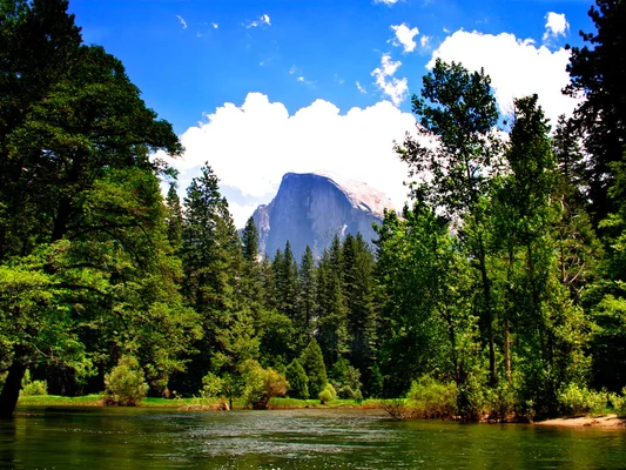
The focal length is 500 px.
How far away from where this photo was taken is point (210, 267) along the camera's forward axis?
5788 cm

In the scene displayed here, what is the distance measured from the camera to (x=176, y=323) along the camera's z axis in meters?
22.0

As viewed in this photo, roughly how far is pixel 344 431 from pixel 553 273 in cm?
1238

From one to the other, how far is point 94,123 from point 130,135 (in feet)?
5.33

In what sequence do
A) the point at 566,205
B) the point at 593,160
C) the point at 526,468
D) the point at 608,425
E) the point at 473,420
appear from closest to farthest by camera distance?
the point at 526,468
the point at 608,425
the point at 473,420
the point at 566,205
the point at 593,160

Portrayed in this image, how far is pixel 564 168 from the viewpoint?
4741 centimetres

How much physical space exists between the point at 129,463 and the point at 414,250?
2047 centimetres

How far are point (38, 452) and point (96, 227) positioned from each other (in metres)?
13.9

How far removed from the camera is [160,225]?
74.6 feet

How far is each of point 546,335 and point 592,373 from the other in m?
5.51

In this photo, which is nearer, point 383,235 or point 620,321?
point 620,321

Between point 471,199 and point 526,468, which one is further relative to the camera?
point 471,199

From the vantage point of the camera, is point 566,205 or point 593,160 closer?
point 566,205

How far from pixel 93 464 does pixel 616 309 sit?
66.3ft

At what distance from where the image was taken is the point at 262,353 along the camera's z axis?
243 feet

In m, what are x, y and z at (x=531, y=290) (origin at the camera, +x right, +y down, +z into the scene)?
(10.14, 2.59, 23.32)

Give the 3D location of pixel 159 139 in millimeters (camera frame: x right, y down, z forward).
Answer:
(-6904, -4295, 22731)

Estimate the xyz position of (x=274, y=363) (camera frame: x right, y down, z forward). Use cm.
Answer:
(-548, 1823, 7156)

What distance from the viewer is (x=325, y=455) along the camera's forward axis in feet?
33.6

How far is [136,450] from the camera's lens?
1058 cm

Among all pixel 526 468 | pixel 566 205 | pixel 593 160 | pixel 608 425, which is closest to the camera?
pixel 526 468

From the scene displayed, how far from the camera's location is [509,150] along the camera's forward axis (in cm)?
2435

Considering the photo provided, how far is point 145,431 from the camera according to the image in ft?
55.1
